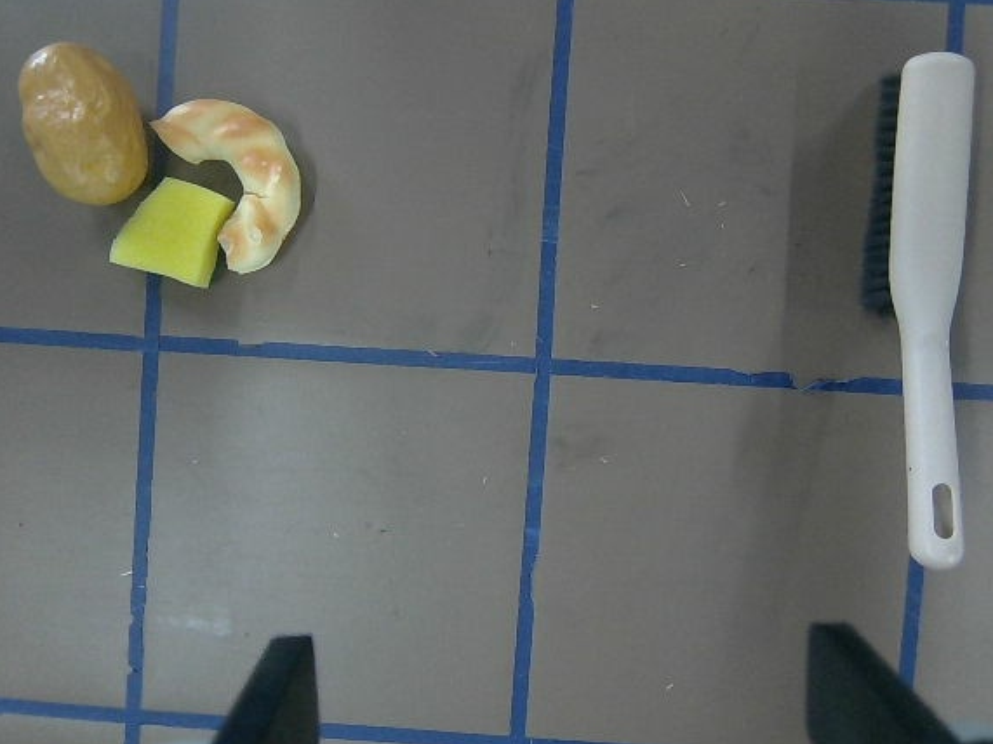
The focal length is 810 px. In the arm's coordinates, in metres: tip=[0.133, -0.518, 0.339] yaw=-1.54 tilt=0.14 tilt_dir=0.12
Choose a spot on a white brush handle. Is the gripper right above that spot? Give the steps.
White brush handle: at (938, 80)
Going straight down, the gripper lands at: (528, 467)
Offset right in the image ≈ 0.228 m
Offset up in the image ≈ 0.211 m
Image right, in the arm's axes = (cos(yaw), sin(yaw)) = (cos(-1.54), sin(-1.54)) = (0.031, -1.000)
Image up, in the arm's axes = (-sin(yaw), cos(yaw)) = (1.000, 0.031)
Move = offset right × image right + offset up × image up = 0.228 × (0.031, -1.000) + 0.211 × (1.000, 0.031) = (0.218, -0.221) m
Goal = tip + move = (0.133, -0.518) + (0.218, -0.221) = (0.351, -0.739) m
Length of the move = √(0.218² + (-0.221)²) = 0.310 m
Lined up (within 0.02 m)? 0.310 ≥ 0.02, so no
